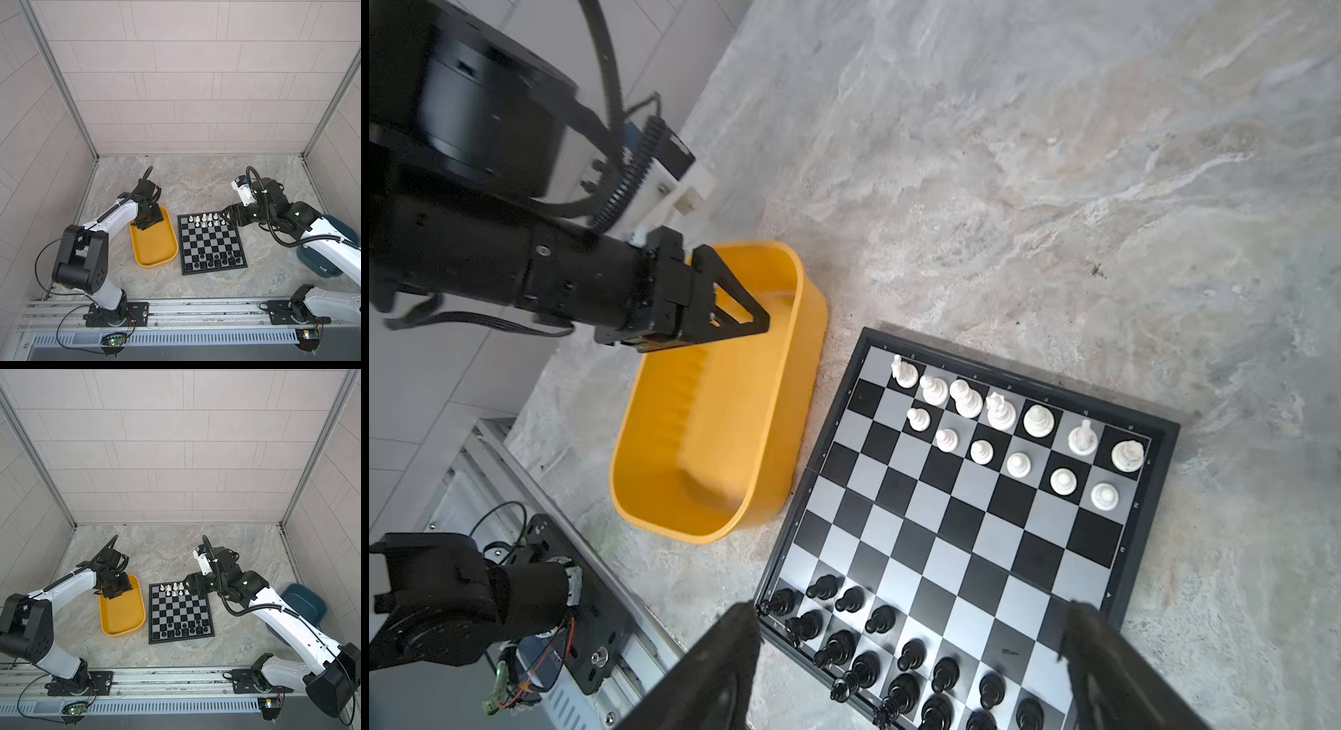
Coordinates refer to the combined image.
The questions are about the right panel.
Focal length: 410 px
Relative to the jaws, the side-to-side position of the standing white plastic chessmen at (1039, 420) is 9.3 centimeters right.
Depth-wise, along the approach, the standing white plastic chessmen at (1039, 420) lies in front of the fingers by 18.0 centimeters.
